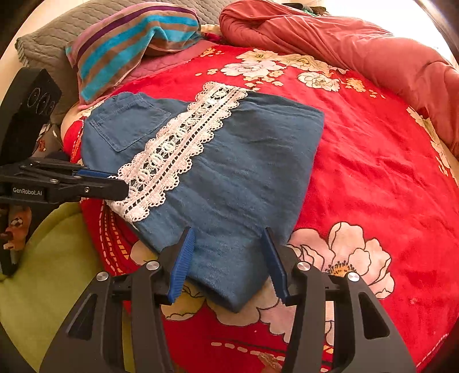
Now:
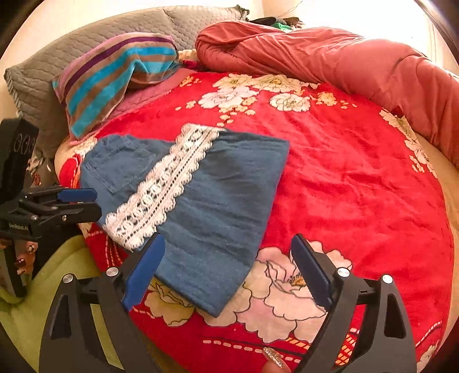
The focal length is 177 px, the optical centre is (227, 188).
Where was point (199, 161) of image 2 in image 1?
[224, 120]
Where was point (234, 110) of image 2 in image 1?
[260, 79]
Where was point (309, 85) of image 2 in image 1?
[337, 70]
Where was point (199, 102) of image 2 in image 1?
[222, 70]
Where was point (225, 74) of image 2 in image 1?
[249, 49]
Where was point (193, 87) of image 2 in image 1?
[215, 58]
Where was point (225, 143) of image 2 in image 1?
[255, 104]
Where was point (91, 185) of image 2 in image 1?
[94, 142]
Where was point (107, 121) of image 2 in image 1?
[120, 85]
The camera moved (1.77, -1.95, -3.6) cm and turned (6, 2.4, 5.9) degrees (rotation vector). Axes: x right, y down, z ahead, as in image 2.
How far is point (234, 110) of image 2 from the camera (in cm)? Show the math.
Match in image 1: (260, 79)
Lens distortion: too large to triangulate
Depth ≈ 37.6 cm
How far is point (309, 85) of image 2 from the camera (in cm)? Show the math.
Match in image 1: (337, 70)
Lens distortion: too large to triangulate
Depth ≈ 44.8 cm
